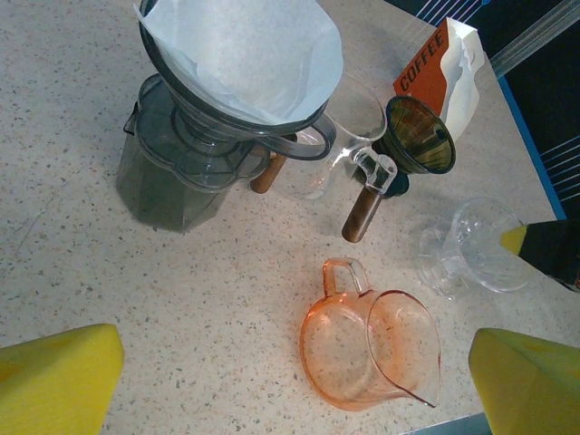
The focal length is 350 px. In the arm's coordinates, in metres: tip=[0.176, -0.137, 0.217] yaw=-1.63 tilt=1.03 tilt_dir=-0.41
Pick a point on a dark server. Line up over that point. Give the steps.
Dark server: pixel (171, 171)
Where the gripper would land: (154, 374)
Gap right in the image ~ -0.026 m, ignoring height (the point only appears right of the landing spot because of the viewpoint)
Gap up in the image ~ 0.114 m
Image right, in the arm's axes = (cos(yaw), sin(yaw)) = (cos(-1.63), sin(-1.63)) = (-0.059, -0.998)
Image up, in the arm's axes = (-sin(yaw), cos(yaw)) = (0.998, -0.059)
Move = gap right * image right + gap up * image up = -0.026 * (-0.059, -0.998) + 0.114 * (0.998, -0.059) = (0.115, 0.019) m
Goal = tip + move = (0.176, -0.137) + (0.115, 0.019) = (0.291, -0.118) m
Length of the move = sqrt(0.115**2 + 0.019**2) = 0.117 m
Lined up before the move (within 0.02 m)? 0.117 >= 0.02, so no
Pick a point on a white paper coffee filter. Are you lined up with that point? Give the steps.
White paper coffee filter: pixel (244, 54)
Where the gripper would land: (154, 374)
Gap right in the image ~ -0.007 m, ignoring height (the point only appears right of the landing spot because of the viewpoint)
Gap up in the image ~ 0.166 m
Image right, in the arm's axes = (cos(yaw), sin(yaw)) = (cos(-1.63), sin(-1.63)) = (-0.059, -0.998)
Image up, in the arm's axes = (-sin(yaw), cos(yaw)) = (0.998, -0.059)
Move = gap right * image right + gap up * image up = -0.007 * (-0.059, -0.998) + 0.166 * (0.998, -0.059) = (0.166, -0.003) m
Goal = tip + move = (0.176, -0.137) + (0.166, -0.003) = (0.342, -0.140) m
Length of the move = sqrt(0.166**2 + (-0.003)**2) = 0.166 m
Lined up (within 0.02 m)? 0.166 >= 0.02, so no
